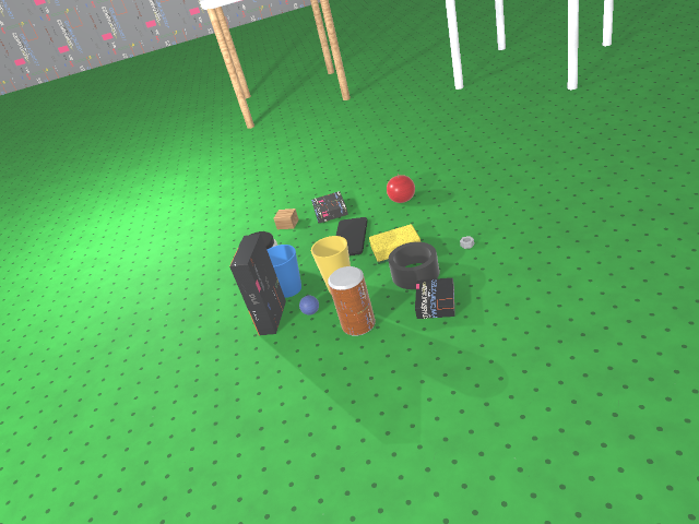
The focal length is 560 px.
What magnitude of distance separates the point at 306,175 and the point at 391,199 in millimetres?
371

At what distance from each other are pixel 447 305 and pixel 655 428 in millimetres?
380

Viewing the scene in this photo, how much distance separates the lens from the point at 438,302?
1045mm

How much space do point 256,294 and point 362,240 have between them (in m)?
0.342

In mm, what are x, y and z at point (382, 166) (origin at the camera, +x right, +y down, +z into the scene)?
(95, -275, 1608)

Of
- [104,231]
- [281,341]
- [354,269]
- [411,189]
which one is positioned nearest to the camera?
[354,269]

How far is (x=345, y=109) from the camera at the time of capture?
2.041 meters

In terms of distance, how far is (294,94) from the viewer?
91.26 inches

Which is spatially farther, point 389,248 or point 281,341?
point 389,248

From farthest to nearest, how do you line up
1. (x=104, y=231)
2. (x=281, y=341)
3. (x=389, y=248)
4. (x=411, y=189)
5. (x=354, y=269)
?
(x=104, y=231)
(x=411, y=189)
(x=389, y=248)
(x=281, y=341)
(x=354, y=269)

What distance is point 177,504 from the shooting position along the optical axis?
2.774ft

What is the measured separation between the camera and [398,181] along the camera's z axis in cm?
138.1

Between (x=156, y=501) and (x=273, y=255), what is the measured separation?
0.539 meters

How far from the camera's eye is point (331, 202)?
144.7 centimetres

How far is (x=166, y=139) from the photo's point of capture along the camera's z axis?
2226 mm

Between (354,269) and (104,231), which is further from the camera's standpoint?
(104,231)

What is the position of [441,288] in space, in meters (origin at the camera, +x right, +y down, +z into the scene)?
(0.176, 0.051, 1.075)

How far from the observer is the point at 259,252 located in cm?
107.5

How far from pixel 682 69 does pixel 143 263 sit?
5.411 ft

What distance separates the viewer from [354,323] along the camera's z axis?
3.407 ft

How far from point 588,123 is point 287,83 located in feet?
4.486

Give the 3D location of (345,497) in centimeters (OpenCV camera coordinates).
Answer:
(-0.6, 33.5, 79.7)

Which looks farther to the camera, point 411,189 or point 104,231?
point 104,231
